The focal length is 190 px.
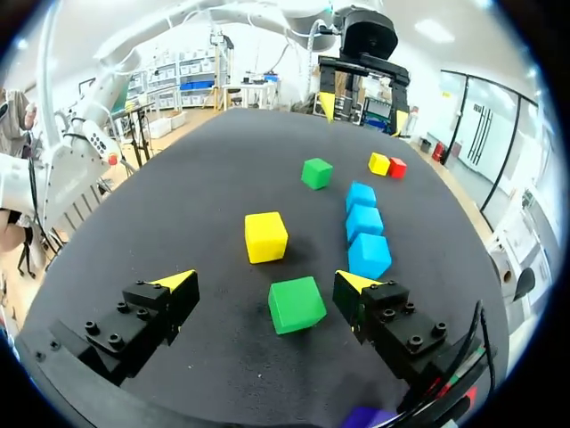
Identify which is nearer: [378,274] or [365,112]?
[378,274]

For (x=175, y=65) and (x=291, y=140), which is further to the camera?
(x=175, y=65)

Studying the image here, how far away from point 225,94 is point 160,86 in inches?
130.36

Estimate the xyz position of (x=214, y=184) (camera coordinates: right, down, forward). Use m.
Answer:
(-0.079, -0.031, 0.244)

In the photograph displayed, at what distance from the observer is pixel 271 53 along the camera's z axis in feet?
10.04

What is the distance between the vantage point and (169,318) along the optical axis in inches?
2.48

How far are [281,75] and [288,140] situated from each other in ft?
12.80

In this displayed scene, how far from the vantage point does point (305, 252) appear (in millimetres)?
172

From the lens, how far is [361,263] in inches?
5.41

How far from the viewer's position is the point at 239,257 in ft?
0.53

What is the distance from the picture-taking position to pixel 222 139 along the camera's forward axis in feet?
1.20

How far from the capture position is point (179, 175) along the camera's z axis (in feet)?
0.84

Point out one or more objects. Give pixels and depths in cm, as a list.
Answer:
- green cube (297,304): 10.4 cm

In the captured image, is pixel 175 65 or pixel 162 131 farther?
pixel 175 65

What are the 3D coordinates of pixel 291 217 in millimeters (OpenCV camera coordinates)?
(21, 11, 207)

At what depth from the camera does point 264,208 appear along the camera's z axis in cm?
21.5

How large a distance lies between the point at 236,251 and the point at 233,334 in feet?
0.25

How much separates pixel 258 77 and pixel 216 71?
1.88 meters
